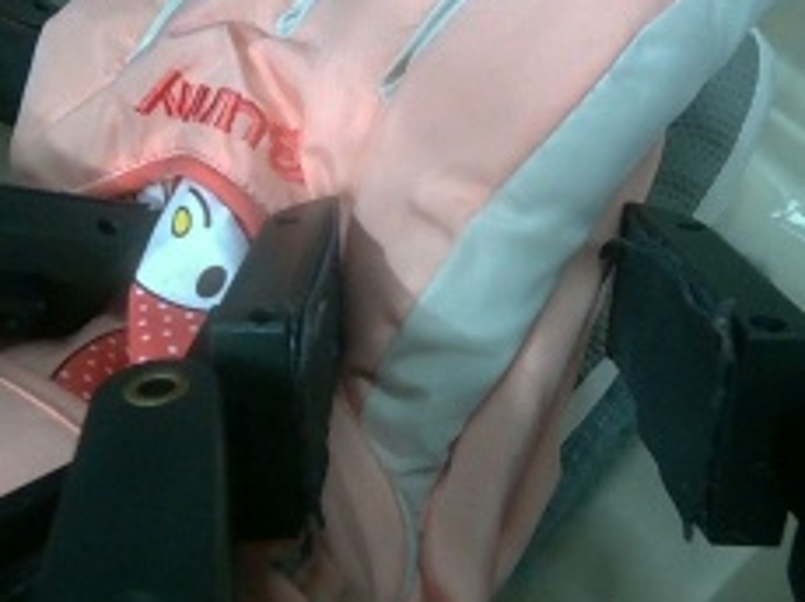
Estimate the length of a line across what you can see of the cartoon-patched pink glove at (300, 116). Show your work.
True span: about 8.5 cm
Edges: (73, 0), (600, 270)
Apparent span = sqrt((600 - 73)^2 + (270 - 0)^2) = 592 px
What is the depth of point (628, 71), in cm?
7.9
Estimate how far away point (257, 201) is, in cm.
8.9
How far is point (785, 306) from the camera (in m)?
0.074
